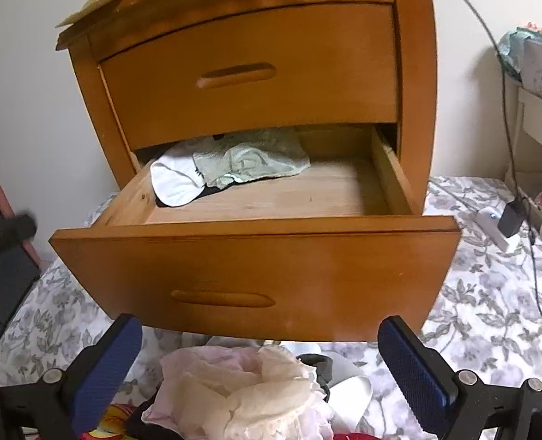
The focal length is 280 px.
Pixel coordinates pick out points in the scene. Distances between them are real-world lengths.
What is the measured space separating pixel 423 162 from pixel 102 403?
391 mm

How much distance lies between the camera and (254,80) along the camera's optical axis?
12.26 inches

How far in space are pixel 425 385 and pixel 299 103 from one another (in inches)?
12.49

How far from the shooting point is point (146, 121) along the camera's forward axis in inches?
14.07

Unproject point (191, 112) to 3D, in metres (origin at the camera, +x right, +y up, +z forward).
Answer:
(-0.103, 0.143, 0.345)

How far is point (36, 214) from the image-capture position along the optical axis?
1.144 m

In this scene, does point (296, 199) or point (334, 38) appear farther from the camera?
point (296, 199)

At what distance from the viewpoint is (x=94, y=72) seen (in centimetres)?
30.5

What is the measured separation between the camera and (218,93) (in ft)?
1.066

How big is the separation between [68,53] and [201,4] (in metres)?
0.757

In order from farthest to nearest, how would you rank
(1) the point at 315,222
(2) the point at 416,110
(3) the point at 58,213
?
1. (3) the point at 58,213
2. (2) the point at 416,110
3. (1) the point at 315,222

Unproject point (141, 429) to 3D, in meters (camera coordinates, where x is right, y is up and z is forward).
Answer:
(-0.120, -0.197, 0.191)

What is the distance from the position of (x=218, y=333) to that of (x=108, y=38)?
40.1 cm

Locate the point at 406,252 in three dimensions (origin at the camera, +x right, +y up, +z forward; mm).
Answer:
(95, -22, 182)

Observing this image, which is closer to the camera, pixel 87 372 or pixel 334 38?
pixel 87 372

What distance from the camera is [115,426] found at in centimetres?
18.8

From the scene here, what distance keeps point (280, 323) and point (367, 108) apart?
0.262 m

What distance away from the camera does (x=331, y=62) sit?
282 mm

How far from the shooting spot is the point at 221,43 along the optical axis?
0.283 metres

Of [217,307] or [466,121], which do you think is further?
[466,121]

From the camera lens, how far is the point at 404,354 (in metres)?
0.086

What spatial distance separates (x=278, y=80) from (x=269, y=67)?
0.019 meters

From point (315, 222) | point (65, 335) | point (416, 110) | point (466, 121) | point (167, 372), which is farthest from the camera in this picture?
point (466, 121)
